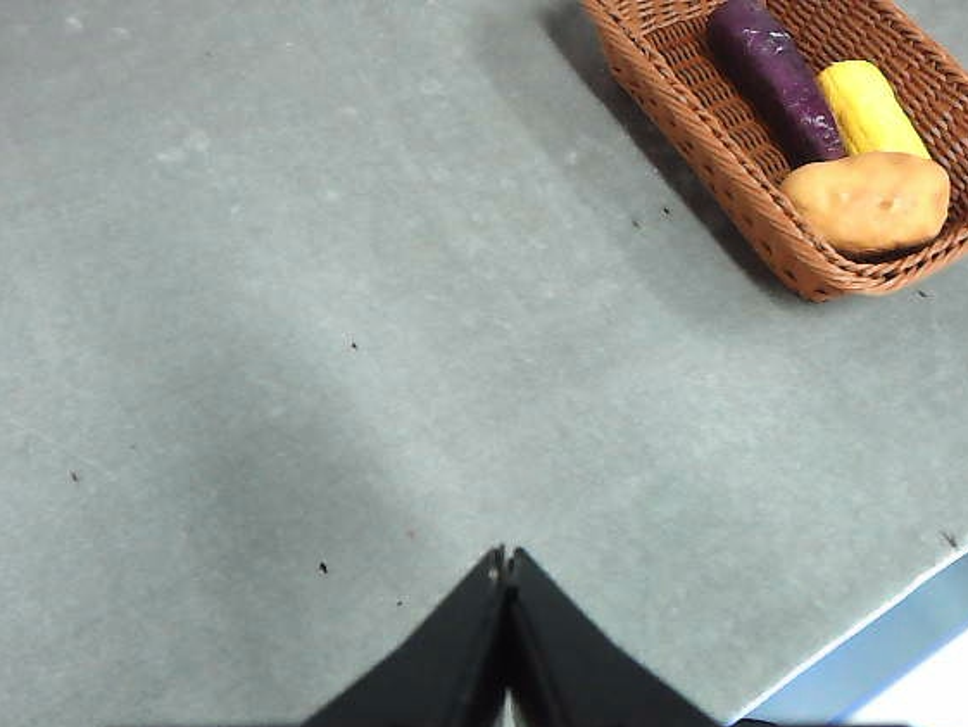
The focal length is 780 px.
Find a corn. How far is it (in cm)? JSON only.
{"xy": [875, 125], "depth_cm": 46.1}
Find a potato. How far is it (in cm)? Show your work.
Position in the image: (870, 202)
Edges: (805, 215), (949, 188)
Size in the image = sqrt((949 - 805)^2 + (215 - 188)^2) = 147 px
True size ≈ 7.3 cm
Distance = focal length * true size / size in the image = 780 * 7.3 / 147 = 38.7 cm
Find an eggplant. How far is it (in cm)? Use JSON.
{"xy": [753, 44], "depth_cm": 48.8}
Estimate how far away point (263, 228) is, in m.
0.442
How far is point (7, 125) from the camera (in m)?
0.454
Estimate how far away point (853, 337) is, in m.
0.457
